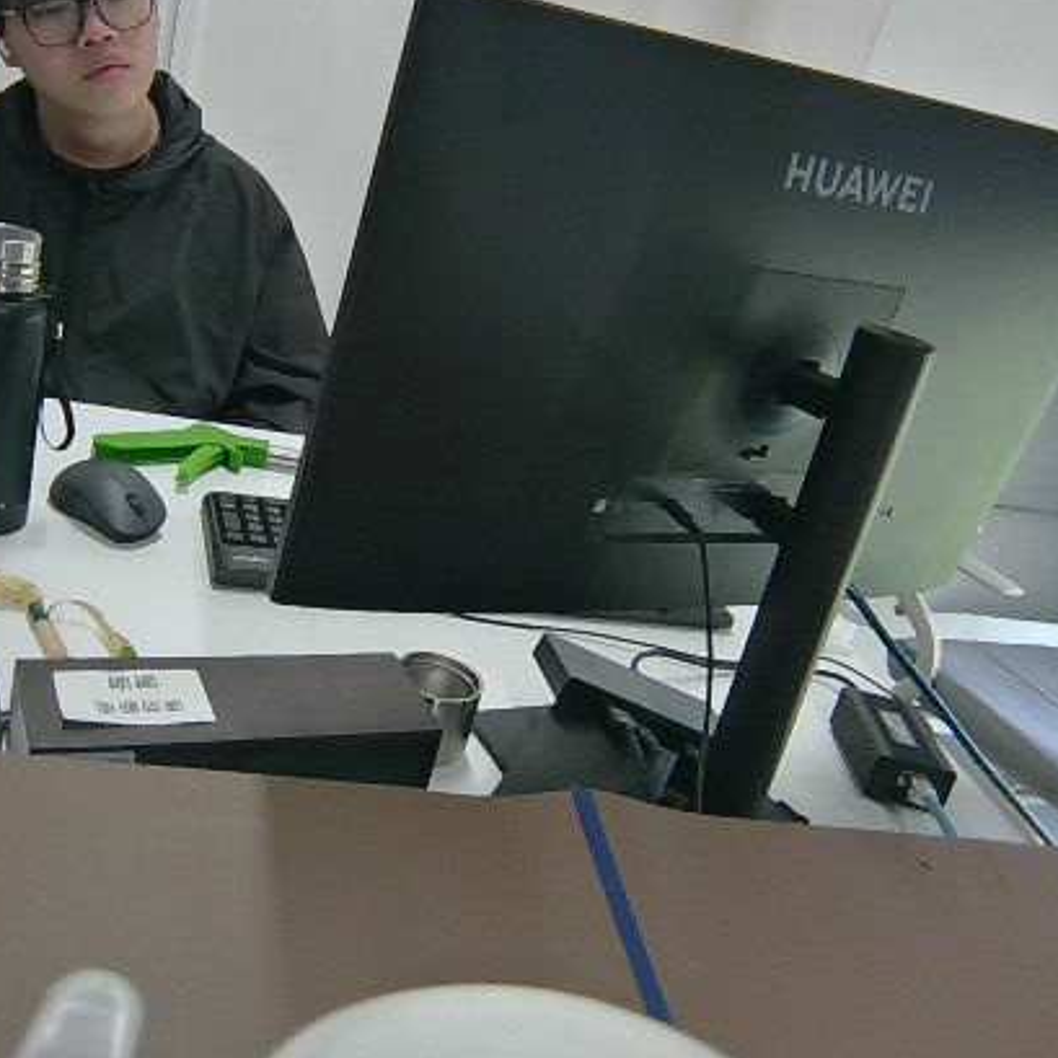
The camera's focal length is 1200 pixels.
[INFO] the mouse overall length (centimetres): 8.9
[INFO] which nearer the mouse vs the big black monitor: big black monitor
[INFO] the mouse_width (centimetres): 6.3
